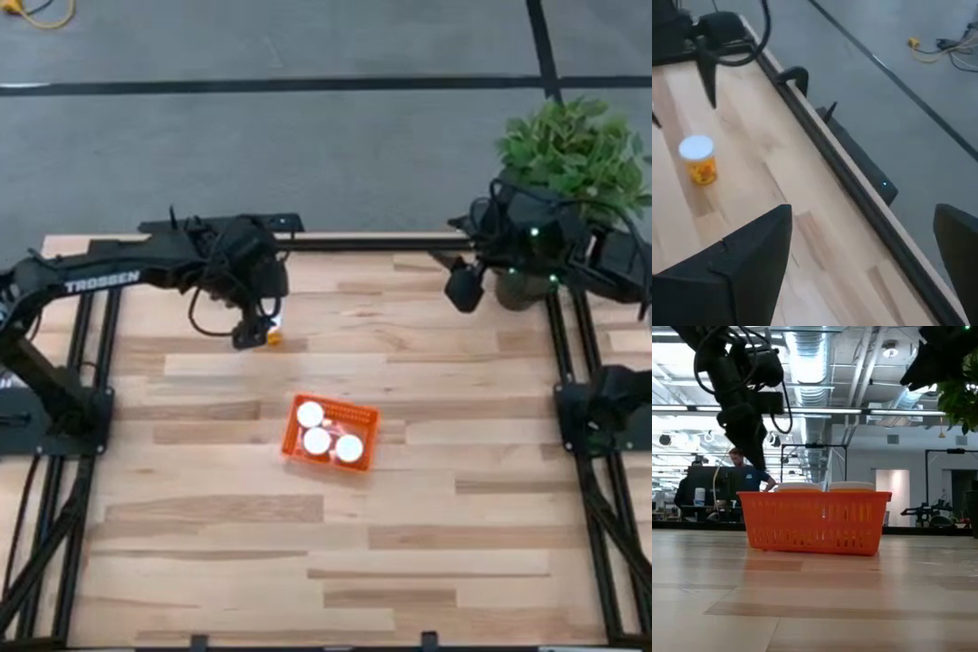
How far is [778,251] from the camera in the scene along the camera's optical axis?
0.089 metres

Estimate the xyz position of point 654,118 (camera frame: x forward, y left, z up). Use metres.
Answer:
(0.350, 0.184, 0.050)

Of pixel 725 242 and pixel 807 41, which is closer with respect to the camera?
pixel 725 242

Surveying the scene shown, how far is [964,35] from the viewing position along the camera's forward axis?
2.908 m

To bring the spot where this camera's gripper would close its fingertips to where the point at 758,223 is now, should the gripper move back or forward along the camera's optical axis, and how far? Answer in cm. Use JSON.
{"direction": "back", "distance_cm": 1.9}

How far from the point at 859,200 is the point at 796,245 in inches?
4.72

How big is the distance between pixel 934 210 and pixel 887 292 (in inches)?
51.21

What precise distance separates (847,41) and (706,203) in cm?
247.7

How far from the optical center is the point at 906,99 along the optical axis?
2.149m

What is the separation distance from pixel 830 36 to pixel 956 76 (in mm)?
1162

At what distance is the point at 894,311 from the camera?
36.7 centimetres

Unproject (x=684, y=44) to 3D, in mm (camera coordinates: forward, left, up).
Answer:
(273, 118, 107)

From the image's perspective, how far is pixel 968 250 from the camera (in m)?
0.079

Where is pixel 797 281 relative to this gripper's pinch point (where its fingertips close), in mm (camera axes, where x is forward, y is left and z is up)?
(272, 41, -133)

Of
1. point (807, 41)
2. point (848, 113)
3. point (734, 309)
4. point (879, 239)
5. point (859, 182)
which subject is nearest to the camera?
point (734, 309)

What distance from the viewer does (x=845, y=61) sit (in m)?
2.375

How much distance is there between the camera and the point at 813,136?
1.753 feet

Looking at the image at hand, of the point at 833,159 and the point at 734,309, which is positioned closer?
the point at 734,309

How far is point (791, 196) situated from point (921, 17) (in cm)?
336.6

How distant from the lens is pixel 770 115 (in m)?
0.571

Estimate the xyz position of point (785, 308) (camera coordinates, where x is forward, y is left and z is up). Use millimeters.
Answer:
(357, 35, -177)

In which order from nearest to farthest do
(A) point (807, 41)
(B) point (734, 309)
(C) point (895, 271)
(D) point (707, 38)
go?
(B) point (734, 309), (D) point (707, 38), (C) point (895, 271), (A) point (807, 41)

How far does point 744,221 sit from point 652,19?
0.268 m

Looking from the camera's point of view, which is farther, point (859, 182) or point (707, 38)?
point (859, 182)

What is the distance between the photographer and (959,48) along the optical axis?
2742mm

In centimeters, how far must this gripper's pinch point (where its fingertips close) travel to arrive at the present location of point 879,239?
34.5

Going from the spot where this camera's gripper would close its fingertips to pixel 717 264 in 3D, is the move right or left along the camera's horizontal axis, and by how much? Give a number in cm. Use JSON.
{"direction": "left", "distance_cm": 3.9}
